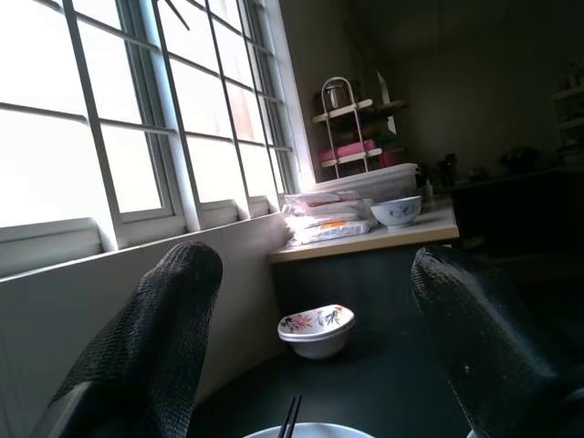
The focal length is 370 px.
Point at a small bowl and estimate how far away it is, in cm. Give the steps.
Location: (396, 213)
Edge pixels: (375, 217), (420, 209)
Span in pixels = sqrt((420 - 375)^2 + (217 - 209)^2) = 46 px
True span: about 9.7 cm
Distance = focal length * true span / span in pixels = 370 * 9.7 / 46 = 78.0 cm
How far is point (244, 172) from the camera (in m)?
0.922
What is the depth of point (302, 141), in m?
1.233
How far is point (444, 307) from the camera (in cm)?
8.2
